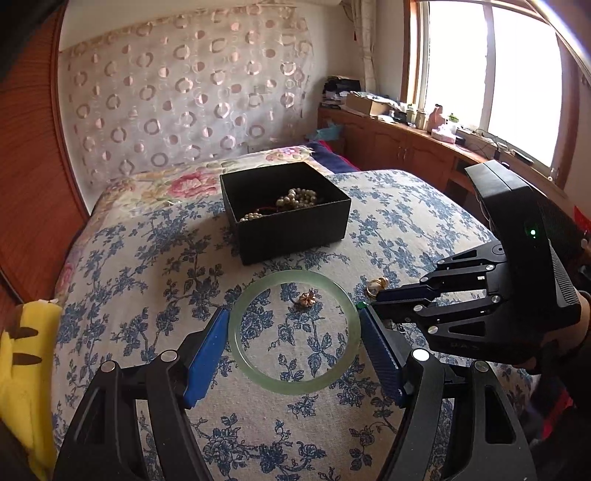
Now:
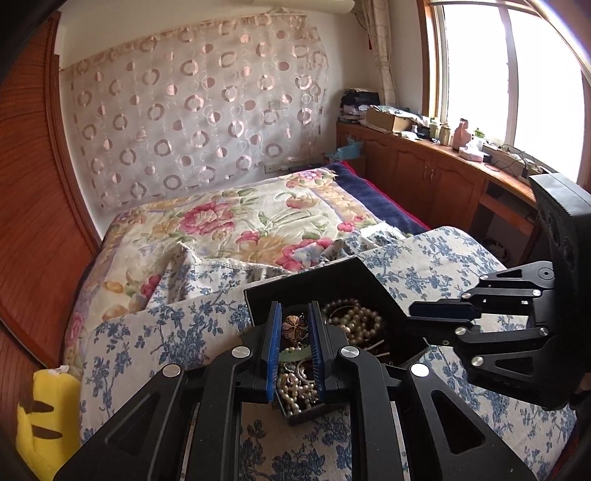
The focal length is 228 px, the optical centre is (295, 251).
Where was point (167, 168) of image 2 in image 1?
[155, 146]
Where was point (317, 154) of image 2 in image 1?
[298, 136]
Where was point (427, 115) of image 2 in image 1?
[405, 101]
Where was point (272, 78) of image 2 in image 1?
[259, 64]
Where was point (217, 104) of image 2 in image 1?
[206, 87]
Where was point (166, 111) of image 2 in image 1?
[157, 92]
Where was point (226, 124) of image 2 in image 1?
[213, 106]
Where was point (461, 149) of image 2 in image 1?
[433, 130]
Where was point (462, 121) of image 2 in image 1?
[436, 106]
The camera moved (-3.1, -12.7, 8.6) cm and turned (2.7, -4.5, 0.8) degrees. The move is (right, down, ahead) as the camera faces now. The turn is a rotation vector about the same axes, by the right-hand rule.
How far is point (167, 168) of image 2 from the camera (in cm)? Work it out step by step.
Same point in image 1: (155, 146)
Lens distortion: too large to triangulate
Depth by eye ≈ 161.5 cm
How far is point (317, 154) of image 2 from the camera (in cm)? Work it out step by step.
Same point in image 1: (298, 136)
Lens distortion: too large to triangulate
Depth by eye ≈ 205.7 cm
